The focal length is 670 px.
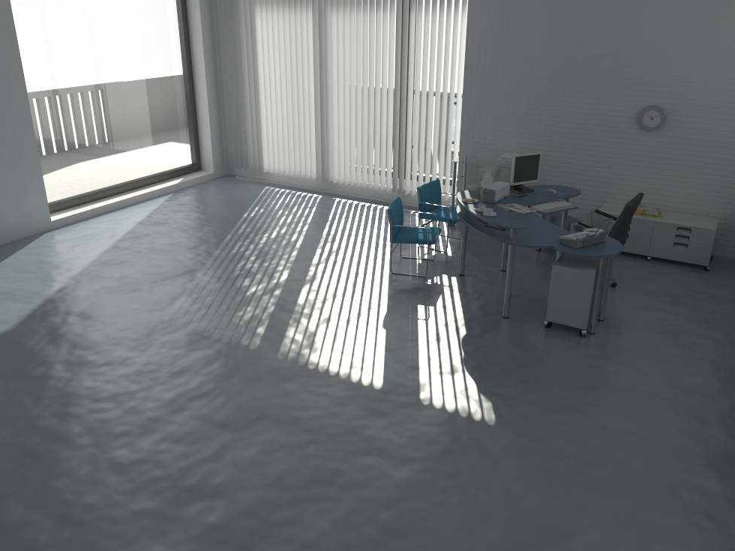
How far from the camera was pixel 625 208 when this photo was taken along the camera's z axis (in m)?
6.27

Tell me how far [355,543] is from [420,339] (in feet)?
7.81

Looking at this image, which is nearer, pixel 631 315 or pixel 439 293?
pixel 631 315

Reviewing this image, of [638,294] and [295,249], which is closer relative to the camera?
[638,294]

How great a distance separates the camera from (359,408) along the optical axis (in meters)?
4.76

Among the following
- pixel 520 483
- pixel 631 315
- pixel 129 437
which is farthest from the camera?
pixel 631 315

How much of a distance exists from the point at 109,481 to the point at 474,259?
4.67 meters

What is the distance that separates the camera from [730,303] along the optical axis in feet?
21.2

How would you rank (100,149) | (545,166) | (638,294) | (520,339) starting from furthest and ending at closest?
(100,149)
(545,166)
(638,294)
(520,339)

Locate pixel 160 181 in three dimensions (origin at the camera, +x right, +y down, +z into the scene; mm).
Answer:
(-3173, -1445, 10177)

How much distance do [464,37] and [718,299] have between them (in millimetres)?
4313

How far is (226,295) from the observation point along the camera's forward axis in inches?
258

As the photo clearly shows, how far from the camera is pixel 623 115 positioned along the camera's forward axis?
298 inches

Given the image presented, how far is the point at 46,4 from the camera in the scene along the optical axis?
8.12 m

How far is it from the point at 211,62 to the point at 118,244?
377 cm

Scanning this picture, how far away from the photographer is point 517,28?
7.83 m

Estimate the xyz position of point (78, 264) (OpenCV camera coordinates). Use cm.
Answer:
(-318, -12, 731)

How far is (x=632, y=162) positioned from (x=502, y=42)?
2096 mm

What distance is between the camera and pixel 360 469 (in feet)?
13.6

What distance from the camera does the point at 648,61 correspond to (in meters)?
7.26

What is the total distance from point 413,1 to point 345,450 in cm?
626

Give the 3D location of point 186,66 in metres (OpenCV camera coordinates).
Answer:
(-2.77, -3.20, 10.19)
